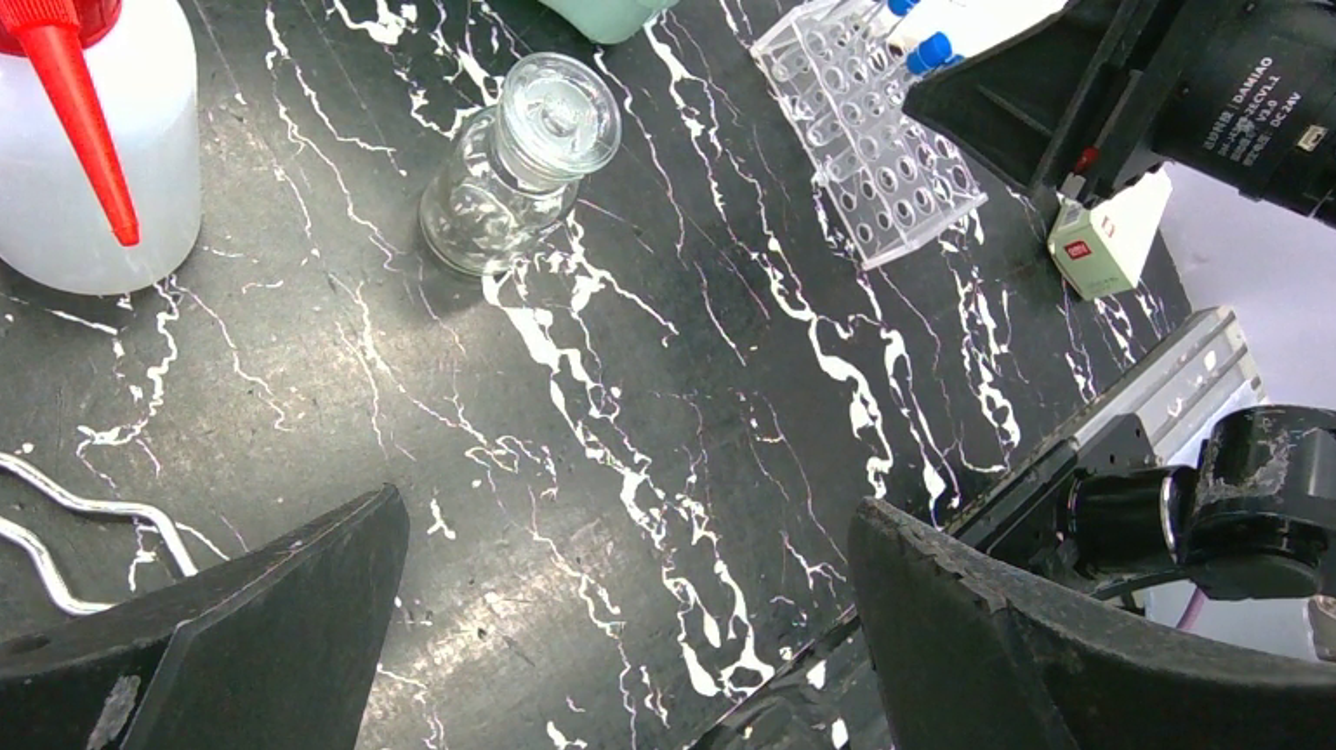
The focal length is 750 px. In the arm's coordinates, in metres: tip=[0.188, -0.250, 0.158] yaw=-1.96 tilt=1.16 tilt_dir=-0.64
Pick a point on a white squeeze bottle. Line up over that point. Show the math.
White squeeze bottle: at (49, 78)
Where the gripper would land: (427, 546)
Gap right in the image ≈ -0.101 m
Gap up in the image ≈ 0.064 m
Image right, in the arm's axes = (cos(yaw), sin(yaw)) = (cos(-1.96), sin(-1.96)) = (-0.379, -0.925)
Image up, in the arm's axes = (-sin(yaw), cos(yaw)) = (0.925, -0.379)
Move = gap right · image right + gap up · image up = -0.101 · (-0.379, -0.925) + 0.064 · (0.925, -0.379) = (0.097, 0.069) m
Goal = tip + move = (0.188, -0.250) + (0.097, 0.069) = (0.285, -0.181) m
Length of the move = √(0.097² + 0.069²) = 0.119 m
Already lined up (within 0.02 m)? 0.119 ≥ 0.02, so no
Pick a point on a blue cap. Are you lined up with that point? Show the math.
Blue cap: at (930, 56)
Where the gripper would land: (427, 546)
Gap right in the image ≈ 0.169 m
Gap up in the image ≈ 0.201 m
Image right, in the arm's axes = (cos(yaw), sin(yaw)) = (cos(-1.96), sin(-1.96)) = (-0.379, -0.925)
Image up, in the arm's axes = (-sin(yaw), cos(yaw)) = (0.925, -0.379)
Move = gap right · image right + gap up · image up = 0.169 · (-0.379, -0.925) + 0.201 · (0.925, -0.379) = (0.122, -0.233) m
Goal = tip + move = (0.188, -0.250) + (0.122, -0.233) = (0.310, -0.483) m
Length of the move = √(0.122² + (-0.233)²) = 0.263 m
Lined up (within 0.02 m)? 0.263 ≥ 0.02, so no
